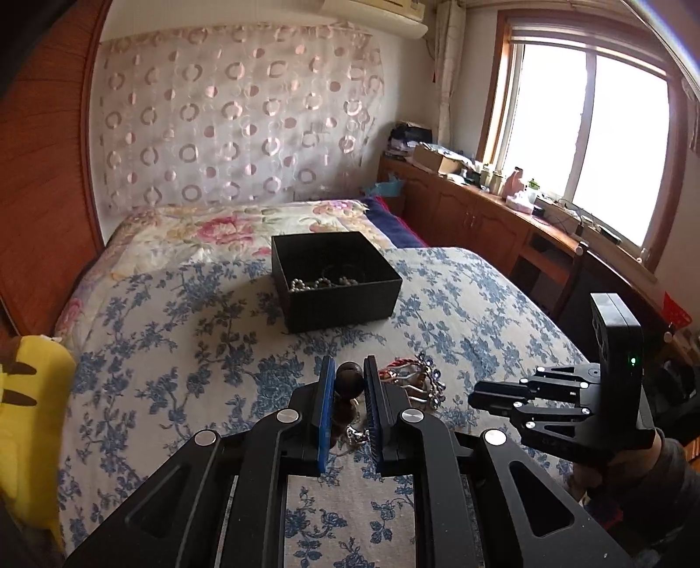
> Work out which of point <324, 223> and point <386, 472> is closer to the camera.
Point <386, 472>
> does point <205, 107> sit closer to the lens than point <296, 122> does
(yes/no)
Yes
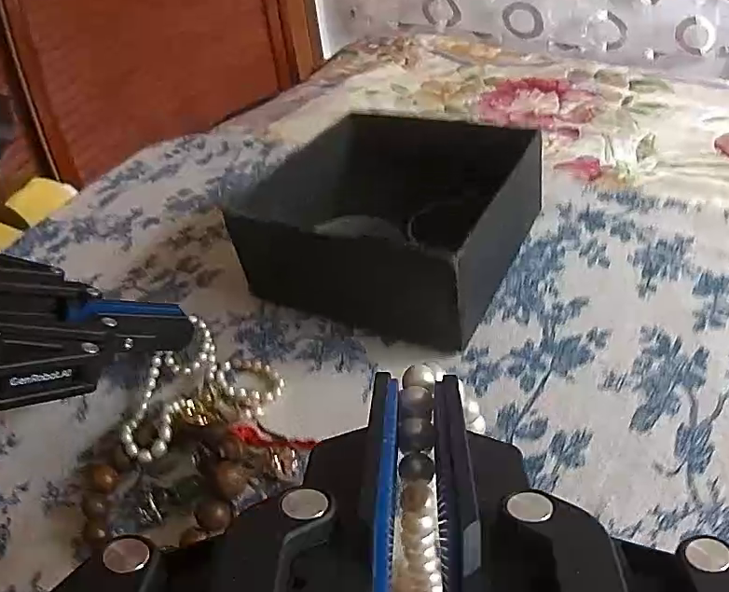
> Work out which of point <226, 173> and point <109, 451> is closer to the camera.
Point <109, 451>
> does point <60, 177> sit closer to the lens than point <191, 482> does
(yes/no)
No
